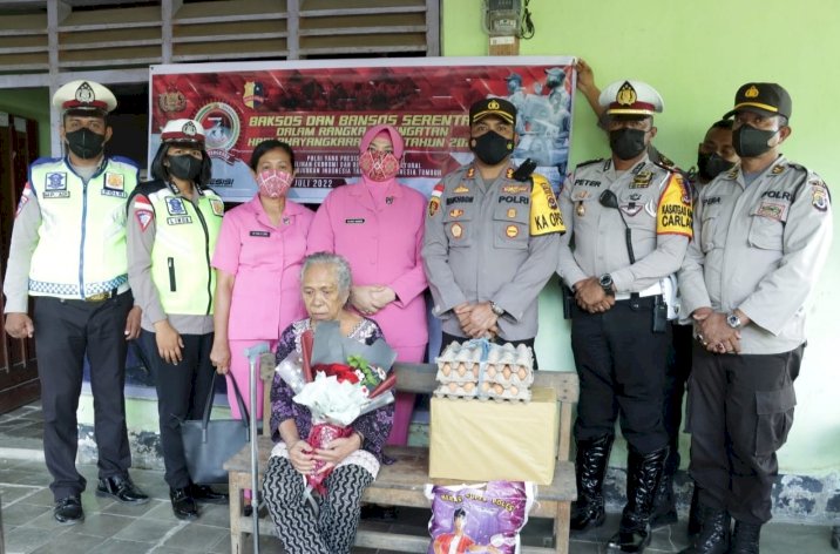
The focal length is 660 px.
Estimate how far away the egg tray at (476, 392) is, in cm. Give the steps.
Edges: (435, 389), (531, 393)
Physical size ≈ 35.2 cm
Size in the image = √((531 - 435)² + (393 - 389)²) = 96 px
Depth = focal length × physical size / size in the image = 660 × 35.2 / 96 = 242.0 cm
